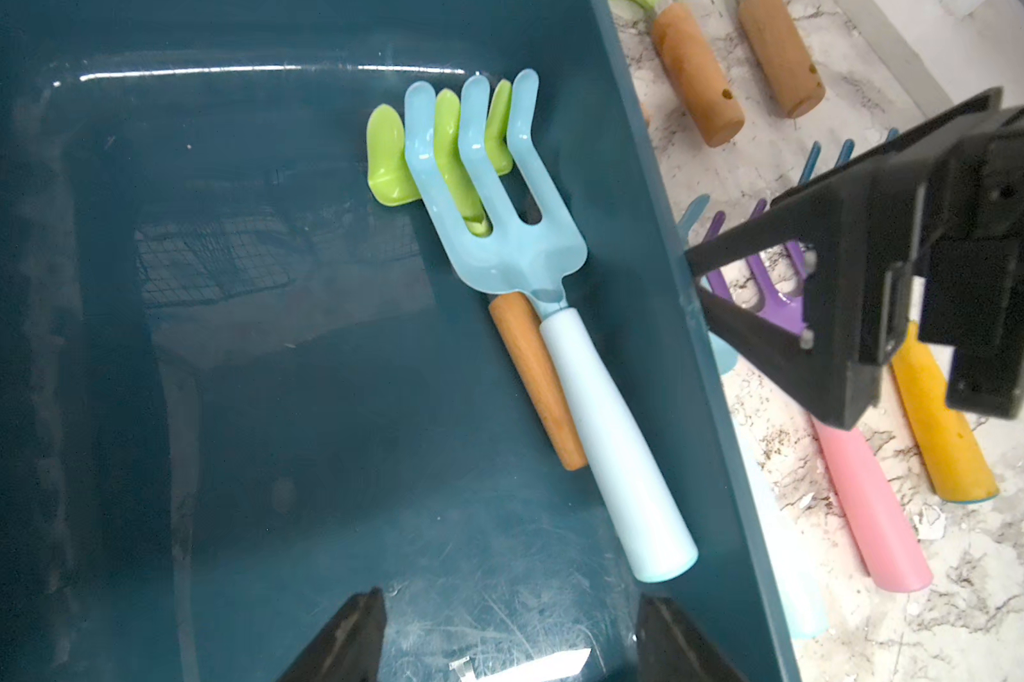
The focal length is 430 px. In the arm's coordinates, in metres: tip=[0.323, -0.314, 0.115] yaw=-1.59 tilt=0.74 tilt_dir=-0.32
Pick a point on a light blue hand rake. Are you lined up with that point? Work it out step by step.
Light blue hand rake: pixel (501, 201)
Where the gripper would land if it went straight down: (450, 546)
Error right in the picture: about 0.014 m
Error up in the picture: about 0.139 m
Picture right, in the arm's axes = (cos(yaw), sin(yaw)) = (cos(-1.59), sin(-1.59)) = (-0.019, -1.000)
Picture up, in the arm's axes = (-sin(yaw), cos(yaw)) = (1.000, -0.019)
Move = error right * picture right + error up * picture up = 0.014 * (-0.019, -1.000) + 0.139 * (1.000, -0.019) = (0.139, -0.017) m
Target = tip + move = (0.323, -0.314) + (0.139, -0.017) = (0.462, -0.331) m
Distance to move = sqrt(0.139^2 + (-0.017)^2) = 0.140 m
Lined up (within 0.02 m)? 0.140 >= 0.02, so no
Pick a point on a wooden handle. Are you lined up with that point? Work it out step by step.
Wooden handle: pixel (536, 375)
Where the gripper would land if it went straight down: (450, 546)
Error right in the picture: about 0.033 m
Error up in the picture: about 0.068 m
Picture right, in the arm's axes = (cos(yaw), sin(yaw)) = (cos(-1.59), sin(-1.59)) = (-0.019, -1.000)
Picture up, in the arm's axes = (-sin(yaw), cos(yaw)) = (1.000, -0.019)
Move = error right * picture right + error up * picture up = 0.033 * (-0.019, -1.000) + 0.068 * (1.000, -0.019) = (0.067, -0.034) m
Target = tip + move = (0.323, -0.314) + (0.067, -0.034) = (0.390, -0.348) m
Distance to move = sqrt(0.067^2 + (-0.034)^2) = 0.075 m
Lined up (within 0.02 m)? 0.075 >= 0.02, so no
